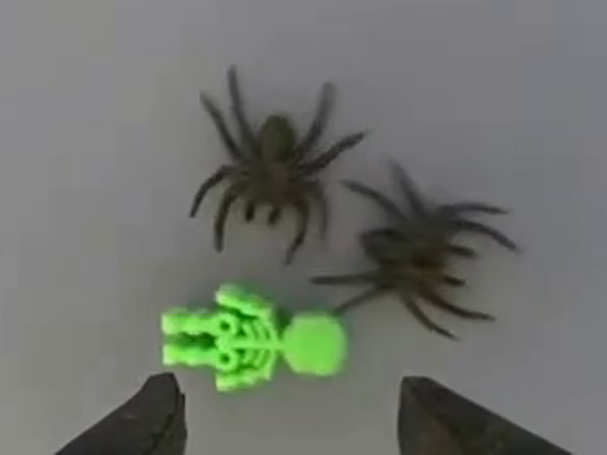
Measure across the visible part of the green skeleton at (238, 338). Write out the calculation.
Actual size ≈ 3.7 cm
Edge pixels: (163, 338), (348, 338)
Size in pixels = 348 - 163 = 185 px
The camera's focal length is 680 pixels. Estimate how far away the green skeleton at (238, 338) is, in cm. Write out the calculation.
Distance = focal length * actual size / size in pixels = 680 * 3.7 / 185 = 13.6 cm
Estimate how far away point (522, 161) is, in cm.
11.8
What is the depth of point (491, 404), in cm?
13.0
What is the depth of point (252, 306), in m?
0.128
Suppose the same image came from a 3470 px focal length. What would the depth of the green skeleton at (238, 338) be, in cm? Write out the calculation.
Distance = focal length * actual size / size in pixels = 3470 * 3.7 / 185 = 69.4 cm
